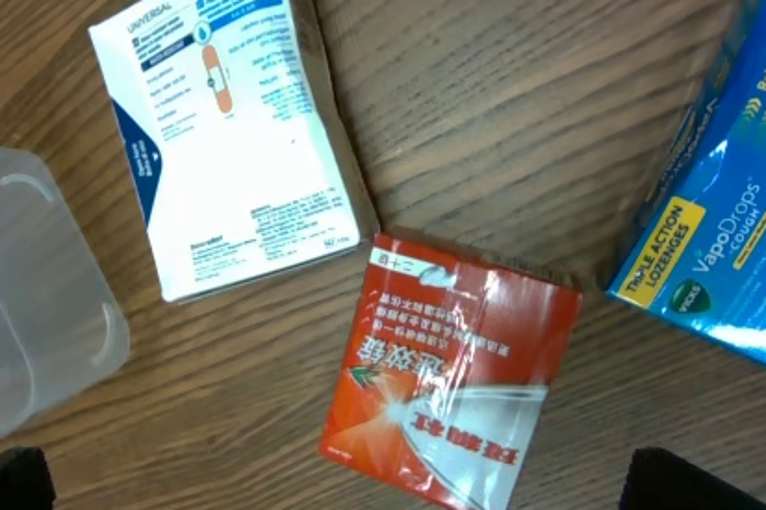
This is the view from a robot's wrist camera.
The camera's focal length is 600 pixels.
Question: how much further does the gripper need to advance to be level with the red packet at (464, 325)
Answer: 0.104m

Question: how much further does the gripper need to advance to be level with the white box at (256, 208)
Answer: 0.128m

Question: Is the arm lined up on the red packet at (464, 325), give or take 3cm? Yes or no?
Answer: no

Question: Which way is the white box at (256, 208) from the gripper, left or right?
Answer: left

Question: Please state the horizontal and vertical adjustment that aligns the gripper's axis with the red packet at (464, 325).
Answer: 0.045m to the right, 0.033m down

